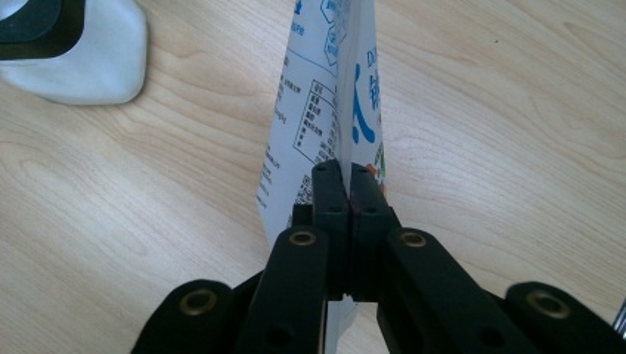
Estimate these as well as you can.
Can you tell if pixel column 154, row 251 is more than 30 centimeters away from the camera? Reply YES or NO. NO
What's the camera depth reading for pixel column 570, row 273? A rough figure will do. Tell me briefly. Close to 21 centimeters.
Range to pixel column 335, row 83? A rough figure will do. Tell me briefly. 11 centimeters or so.
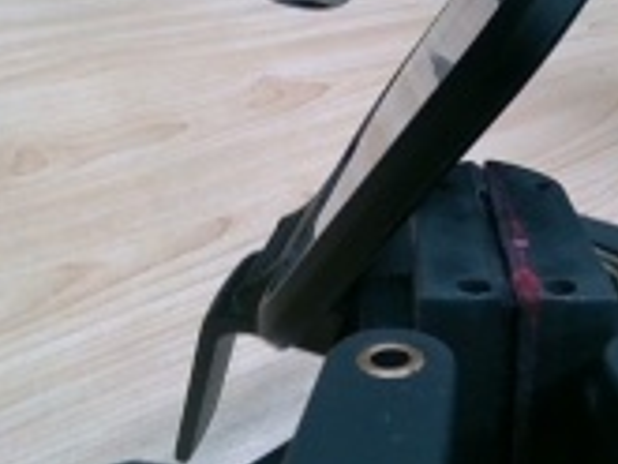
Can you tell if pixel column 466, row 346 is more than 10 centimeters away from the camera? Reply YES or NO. NO
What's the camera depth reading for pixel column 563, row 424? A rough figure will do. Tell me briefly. Close to 8 centimeters.
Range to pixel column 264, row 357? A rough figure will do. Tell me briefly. 23 centimeters or so.
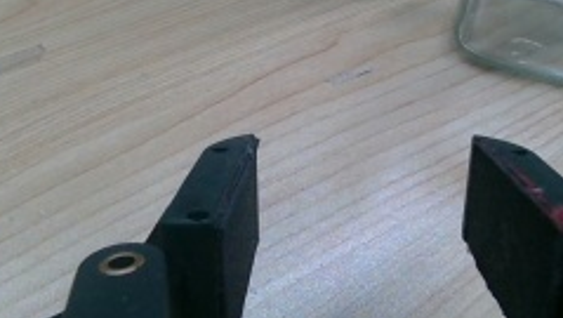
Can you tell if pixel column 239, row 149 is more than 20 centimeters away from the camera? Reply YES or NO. NO
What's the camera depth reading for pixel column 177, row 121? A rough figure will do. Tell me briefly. Close to 17 centimeters.
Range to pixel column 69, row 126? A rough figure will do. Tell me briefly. 17 centimeters or so.
